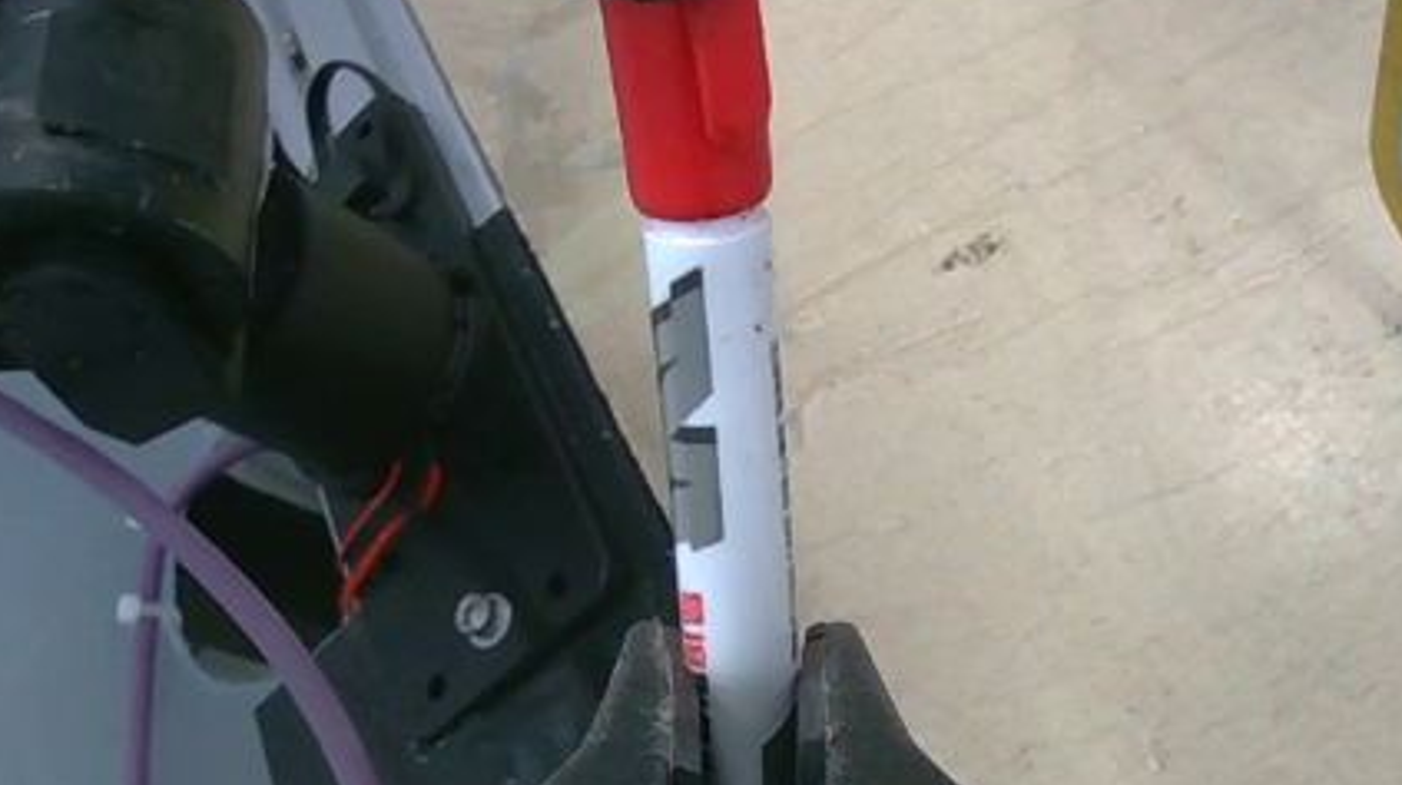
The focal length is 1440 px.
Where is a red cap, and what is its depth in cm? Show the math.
Position in the image: (691, 84)
Edges: (614, 76), (765, 57)
Size in the image = √((765 − 614)² + (76 − 57)²) = 152 px
Real size ≈ 1.1 cm
Distance from the camera = focal length × real size / size in the image = 1440 × 1.1 / 152 = 10.4 cm
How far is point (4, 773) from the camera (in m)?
0.44
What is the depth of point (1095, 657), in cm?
26.7
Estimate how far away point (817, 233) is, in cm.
33.7
